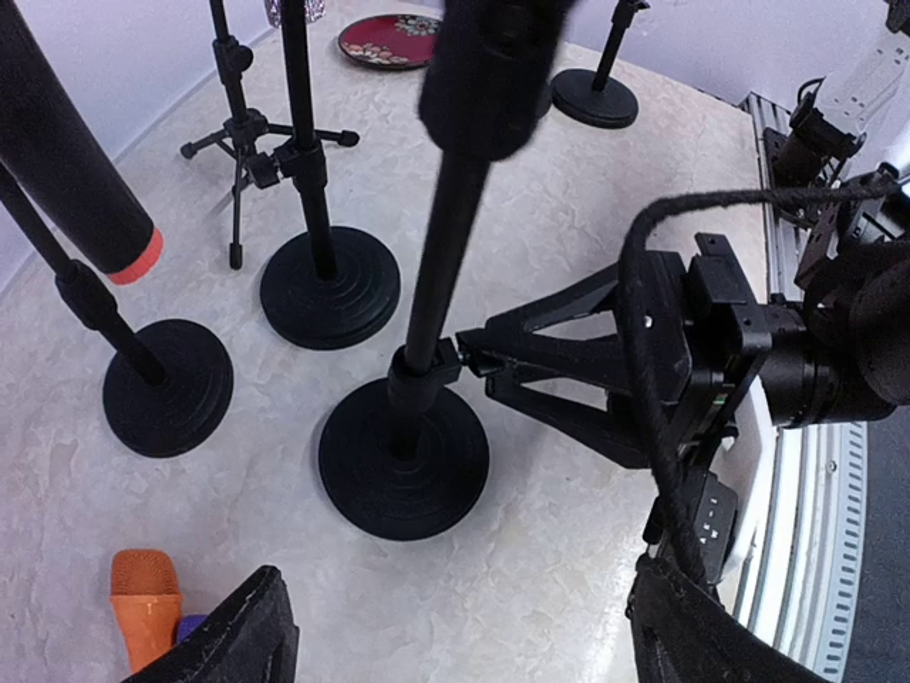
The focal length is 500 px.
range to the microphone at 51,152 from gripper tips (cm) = 19
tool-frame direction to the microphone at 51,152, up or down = up
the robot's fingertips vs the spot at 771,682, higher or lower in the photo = higher
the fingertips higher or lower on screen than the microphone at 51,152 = lower
